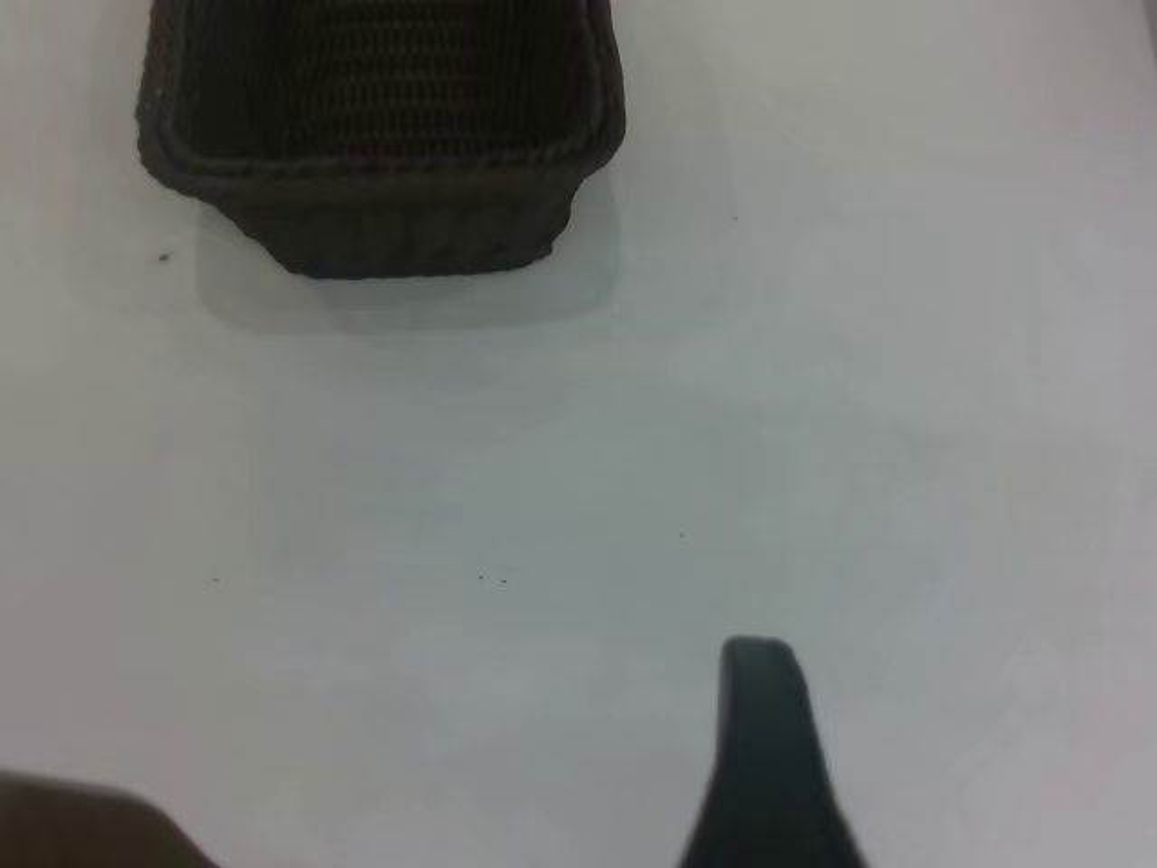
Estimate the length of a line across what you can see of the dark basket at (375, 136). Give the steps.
Real size ≈ 18.9 cm
Edges: (140, 139), (622, 139)
Size in the image = 622 − 140 = 482 px
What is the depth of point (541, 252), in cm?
52.7
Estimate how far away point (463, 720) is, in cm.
42.5
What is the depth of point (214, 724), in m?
0.420
